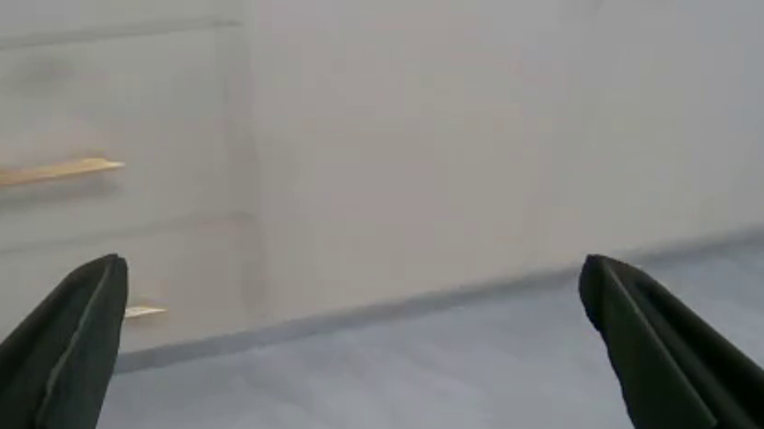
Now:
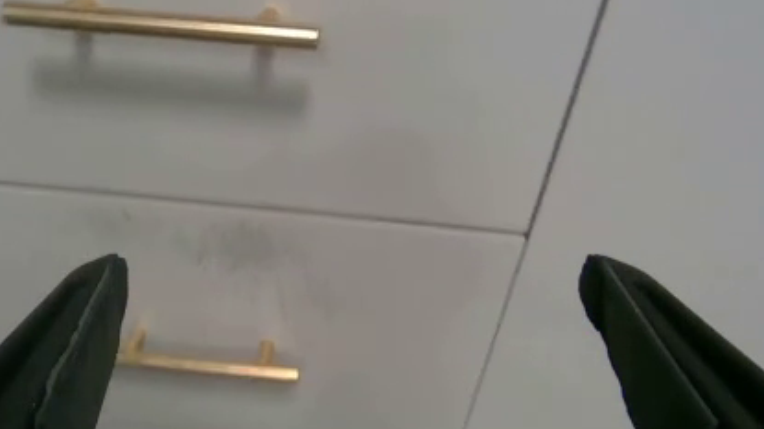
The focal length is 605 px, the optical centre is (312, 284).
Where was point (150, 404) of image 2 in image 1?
[6, 231]
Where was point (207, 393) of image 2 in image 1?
[48, 208]
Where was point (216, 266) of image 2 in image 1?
[21, 95]
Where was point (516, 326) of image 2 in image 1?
[247, 98]
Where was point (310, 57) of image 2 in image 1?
out of view
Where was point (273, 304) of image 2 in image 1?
[73, 119]
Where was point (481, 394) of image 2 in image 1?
[245, 159]
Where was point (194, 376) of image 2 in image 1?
[33, 196]
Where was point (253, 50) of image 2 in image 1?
out of view
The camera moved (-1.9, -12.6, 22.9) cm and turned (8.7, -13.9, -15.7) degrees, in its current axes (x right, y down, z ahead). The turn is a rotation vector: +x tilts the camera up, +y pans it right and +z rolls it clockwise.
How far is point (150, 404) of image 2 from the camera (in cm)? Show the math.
In image 1: (6, 231)
Lens distortion: small
With the camera's turn undone = (6, 231) rotated by (-8.7, 13.9, 15.7) degrees = (185, 268)
Shift in y = 268 - 404 = -136 px
Pixels from centre = 268 - 284 = -16 px
Depth = (focal length × move down - pixels from centre × move ahead) / shift = (605 × (-12.6) - (-16) × 22.9) / (-136) = (-7623 - (-366.4)) / (-136) = -7256.6 / (-136) = 53.4 cm
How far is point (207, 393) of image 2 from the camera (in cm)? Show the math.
In image 1: (48, 208)
Lens distortion: small
With the camera's turn undone = (48, 208) rotated by (-8.7, 13.9, 15.7) degrees = (225, 258)
Shift in y = 258 - 393 = -135 px
Pixels from centre = 258 - 284 = -26 px
Depth = (focal length × move down - pixels from centre × move ahead) / shift = (605 × (-12.6) - (-26) × 22.9) / (-135) = (-7623 - (-595.4)) / (-135) = -7027.6 / (-135) = 52.1 cm
